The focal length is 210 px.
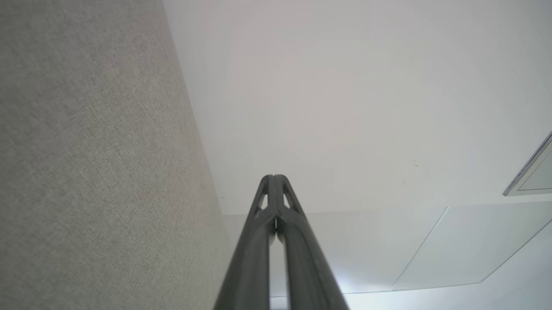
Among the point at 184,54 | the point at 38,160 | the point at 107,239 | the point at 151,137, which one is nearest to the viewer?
the point at 38,160

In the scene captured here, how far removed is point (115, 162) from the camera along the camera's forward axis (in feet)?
0.621

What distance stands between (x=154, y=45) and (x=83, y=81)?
0.448 ft

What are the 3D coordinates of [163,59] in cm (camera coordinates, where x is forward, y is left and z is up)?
(29.5, 15.5, 12.3)

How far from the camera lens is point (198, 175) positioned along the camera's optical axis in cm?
40.0

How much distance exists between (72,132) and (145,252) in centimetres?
14.7

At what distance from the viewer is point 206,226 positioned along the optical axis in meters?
0.431

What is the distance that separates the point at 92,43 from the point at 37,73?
0.058 metres

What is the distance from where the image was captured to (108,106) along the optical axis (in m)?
0.185

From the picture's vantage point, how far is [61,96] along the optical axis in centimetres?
14.3

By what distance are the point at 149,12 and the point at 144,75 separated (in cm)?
9.3

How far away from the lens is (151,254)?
0.777 feet

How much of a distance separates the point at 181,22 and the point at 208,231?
46.0 cm

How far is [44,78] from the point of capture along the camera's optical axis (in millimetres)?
131

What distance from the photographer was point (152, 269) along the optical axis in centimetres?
23.8

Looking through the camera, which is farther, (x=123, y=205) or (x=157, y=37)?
(x=157, y=37)

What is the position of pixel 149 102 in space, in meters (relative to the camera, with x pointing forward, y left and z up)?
(0.247, 0.146, 0.053)

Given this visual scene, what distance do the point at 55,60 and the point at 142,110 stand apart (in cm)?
9.7

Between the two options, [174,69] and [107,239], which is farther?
[174,69]

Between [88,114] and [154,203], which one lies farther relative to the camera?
[154,203]

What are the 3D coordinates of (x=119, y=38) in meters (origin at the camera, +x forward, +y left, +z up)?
(0.203, 0.152, 0.107)

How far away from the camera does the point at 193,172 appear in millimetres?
377

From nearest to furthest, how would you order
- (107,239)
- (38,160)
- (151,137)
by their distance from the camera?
(38,160) → (107,239) → (151,137)
